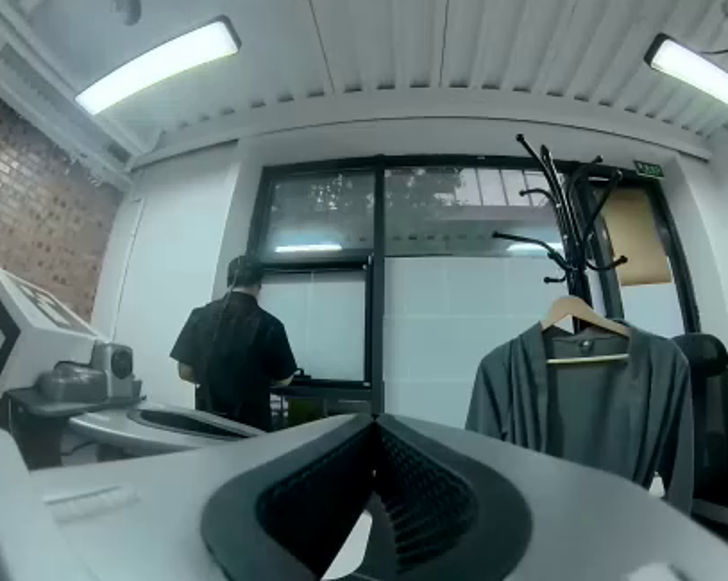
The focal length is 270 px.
Point 367,260 nearer to the lens than the robe seen at 582,399?
=> No
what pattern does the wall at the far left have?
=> a brick pattern
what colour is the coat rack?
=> the coat rack is black.
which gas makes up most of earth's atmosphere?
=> nitrogen makes up most of earth's atmosphere.
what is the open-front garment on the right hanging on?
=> it's hanging on a wooden hanger.
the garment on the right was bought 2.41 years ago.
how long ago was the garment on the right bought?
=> it was bought 2.41 years ago.
Distance of point 197,349 from the lens (m)? Reply in plain English.
=> 1.09 metres from the camera.
